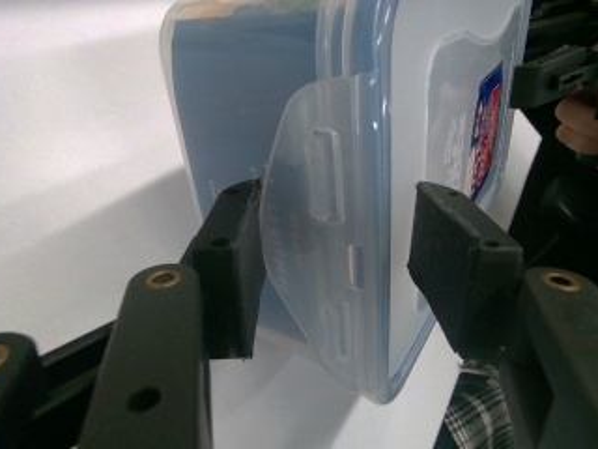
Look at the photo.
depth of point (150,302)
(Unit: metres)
0.071
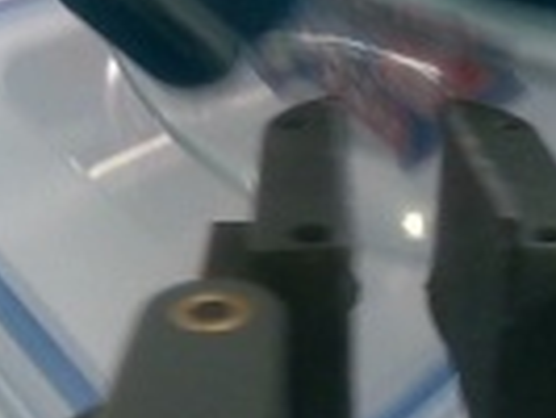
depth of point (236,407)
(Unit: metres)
0.067
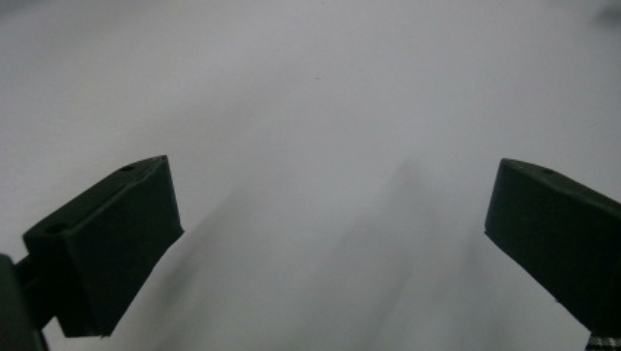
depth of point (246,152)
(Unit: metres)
0.128
